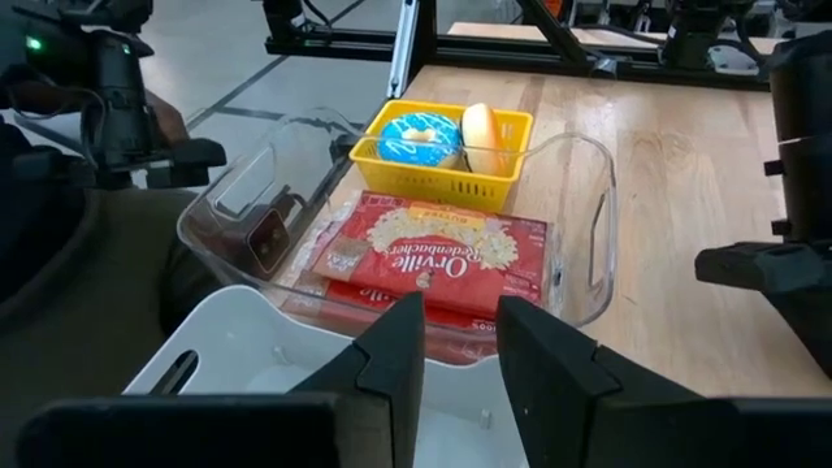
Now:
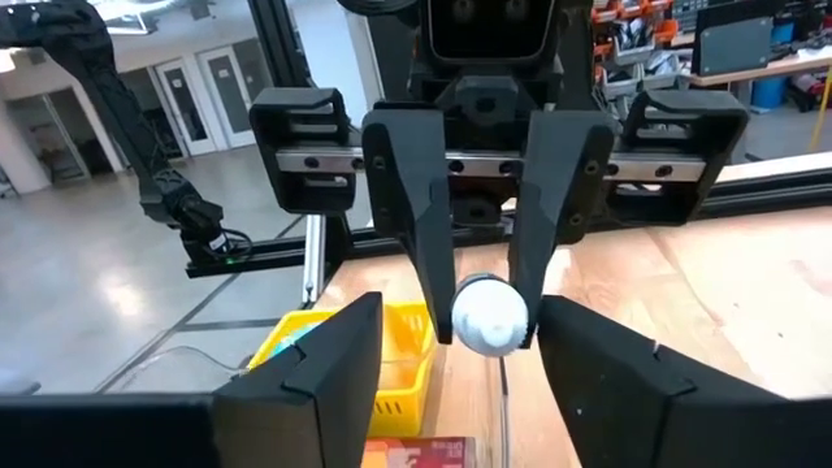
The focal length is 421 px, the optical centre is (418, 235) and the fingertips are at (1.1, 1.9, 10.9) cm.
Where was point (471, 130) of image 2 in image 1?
out of view
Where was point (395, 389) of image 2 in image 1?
[492, 175]
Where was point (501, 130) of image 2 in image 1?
out of view
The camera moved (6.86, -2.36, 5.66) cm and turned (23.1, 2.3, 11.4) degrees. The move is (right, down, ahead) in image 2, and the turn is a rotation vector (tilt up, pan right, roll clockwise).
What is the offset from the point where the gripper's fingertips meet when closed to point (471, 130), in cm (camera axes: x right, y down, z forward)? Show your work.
Match in image 1: out of view, so can't triangulate
Depth by eye ≈ 16.5 cm
Right of the camera = (x − centre x) × depth / focal length = (471 − 418) × 16.5 / 421 = 2.1 cm
Down from the camera = (y − centre y) × depth / focal length = (130 − 235) × 16.5 / 421 = -4.1 cm
From the fingertips = (right, down, depth) − fingertips = (2.1, -4.1, 16.5) − (1.1, 1.9, 10.9) = (1.0, -6.0, 5.6) cm
Is that point where the fingertips would close? no
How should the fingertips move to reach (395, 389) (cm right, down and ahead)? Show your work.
Match in image 1: (492, 175)
Lens distortion: small
Corrected for the turn = (492, 175) rotated by (-23.1, -2.3, -11.4) degrees = (479, 334)
Shift in x = 479 − 395 = 84 px
Pixels from centre = 479 − 418 = 61 px
Depth = (focal length × move right − pixels from centre × move ahead) / shift = (421 × 6.86 − 61 × 5.66) / 84 = (2888.06 − 345.26) / 84 = 2542.8 / 84 = 30.3 cm
Right of the camera = (x − centre x) × depth / focal length = (395 − 418) × 30.3 / 421 = -1.7 cm
Down from the camera = (y − centre y) × depth / focal length = (389 − 235) × 30.3 / 421 = 11.1 cm
From the fingertips = (right, down, depth) − fingertips = (-1.7, 11.1, 30.3) − (1.1, 1.9, 10.9) = (-2.8, 9.2, 19.4) cm
Is that point where the fingertips would close? no
